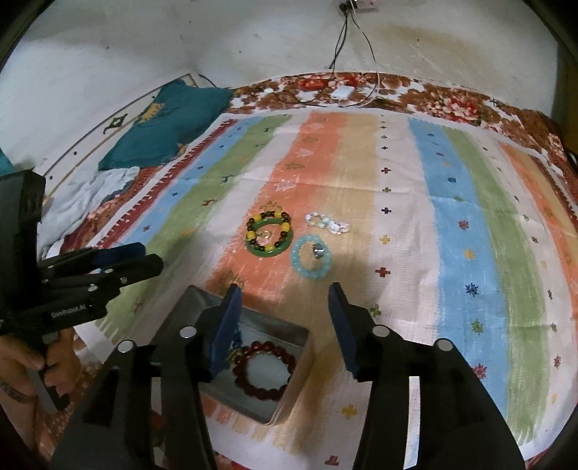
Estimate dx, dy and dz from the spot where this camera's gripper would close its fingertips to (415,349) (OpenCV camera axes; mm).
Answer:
(48, 7, -62)

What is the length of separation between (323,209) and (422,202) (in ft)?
0.578

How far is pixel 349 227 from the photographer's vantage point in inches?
12.88

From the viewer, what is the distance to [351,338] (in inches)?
3.07

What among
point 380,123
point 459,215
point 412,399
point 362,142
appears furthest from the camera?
point 380,123

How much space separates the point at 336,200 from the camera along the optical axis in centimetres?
37.2

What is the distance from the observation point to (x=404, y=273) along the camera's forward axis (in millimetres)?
256

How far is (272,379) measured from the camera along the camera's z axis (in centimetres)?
20.1

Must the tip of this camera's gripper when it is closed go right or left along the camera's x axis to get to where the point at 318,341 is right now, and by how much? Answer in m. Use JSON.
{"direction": "right", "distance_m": 0.032}

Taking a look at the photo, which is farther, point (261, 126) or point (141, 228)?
point (261, 126)

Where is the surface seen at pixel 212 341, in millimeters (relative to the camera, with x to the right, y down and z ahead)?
(-28, 39, 73)

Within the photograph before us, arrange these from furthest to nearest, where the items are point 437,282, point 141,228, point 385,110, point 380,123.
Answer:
point 385,110 > point 380,123 > point 141,228 > point 437,282

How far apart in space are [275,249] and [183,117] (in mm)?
747

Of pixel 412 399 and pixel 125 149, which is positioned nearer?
pixel 412 399

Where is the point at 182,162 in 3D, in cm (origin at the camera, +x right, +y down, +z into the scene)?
(-33.1, -23.4, 61.3)

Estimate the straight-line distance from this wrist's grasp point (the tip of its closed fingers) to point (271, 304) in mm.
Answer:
147

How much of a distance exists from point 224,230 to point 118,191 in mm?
510

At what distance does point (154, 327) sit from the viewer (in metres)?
0.257

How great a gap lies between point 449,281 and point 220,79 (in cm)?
139.8

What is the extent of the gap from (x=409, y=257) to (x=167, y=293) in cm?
35.4

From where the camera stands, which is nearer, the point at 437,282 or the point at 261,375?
the point at 261,375

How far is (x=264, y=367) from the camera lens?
0.693ft

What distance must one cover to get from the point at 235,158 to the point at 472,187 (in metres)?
0.565

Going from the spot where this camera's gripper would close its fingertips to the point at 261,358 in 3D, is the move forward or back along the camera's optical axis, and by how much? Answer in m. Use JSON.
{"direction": "forward", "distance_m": 0.090}

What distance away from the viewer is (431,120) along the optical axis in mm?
543

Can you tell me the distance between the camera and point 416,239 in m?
0.285

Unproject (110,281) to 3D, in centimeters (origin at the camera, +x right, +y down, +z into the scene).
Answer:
(-12.2, 3.0, 11.3)
